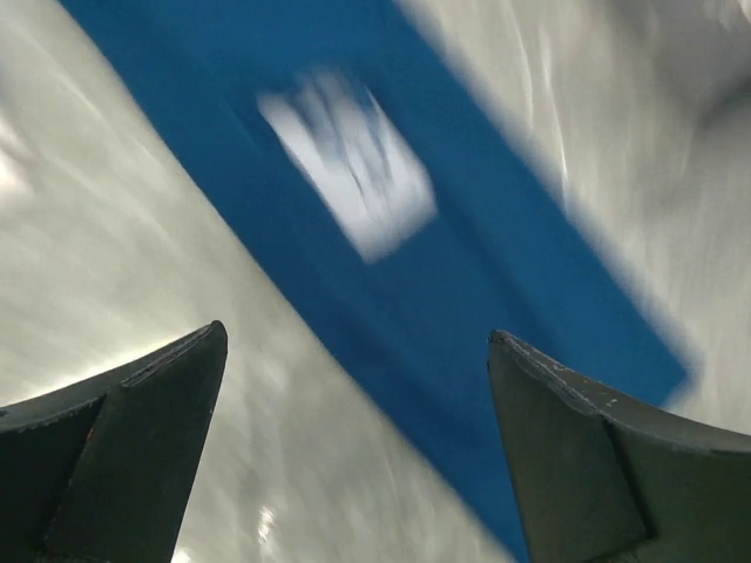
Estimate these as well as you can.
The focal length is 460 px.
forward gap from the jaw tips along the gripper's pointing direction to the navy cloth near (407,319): 11.9 centimetres.
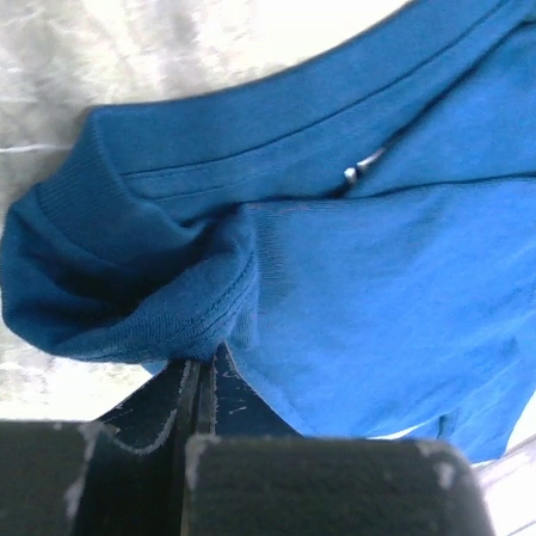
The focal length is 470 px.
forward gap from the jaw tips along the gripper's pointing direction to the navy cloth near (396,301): 4.0 centimetres.
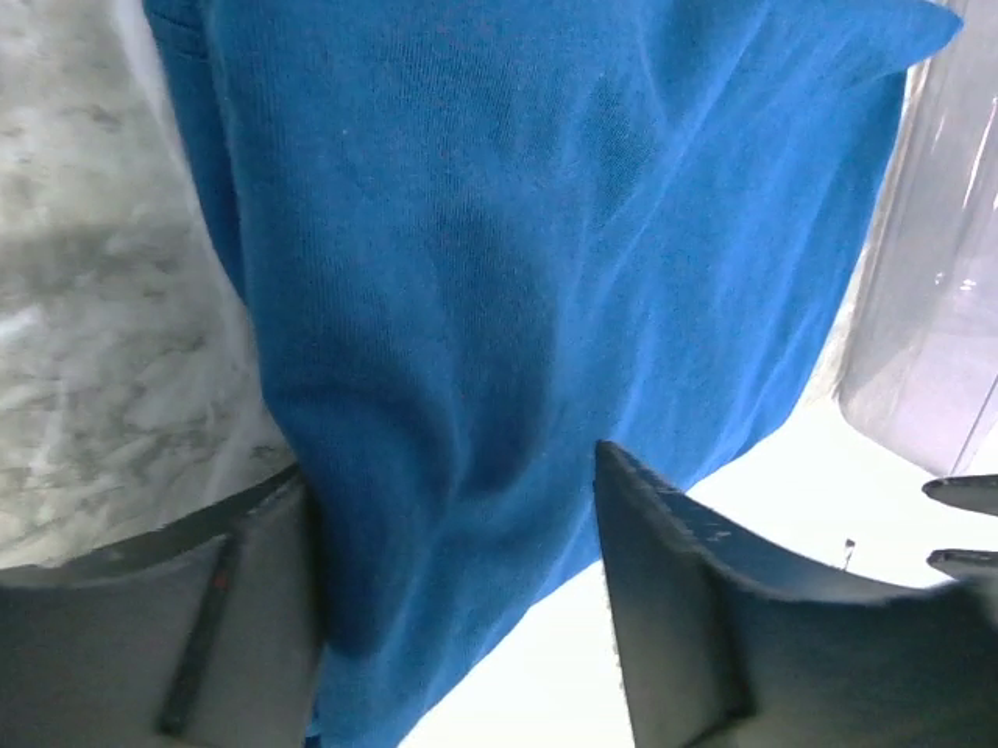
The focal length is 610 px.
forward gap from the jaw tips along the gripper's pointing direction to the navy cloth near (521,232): 2.1 centimetres.
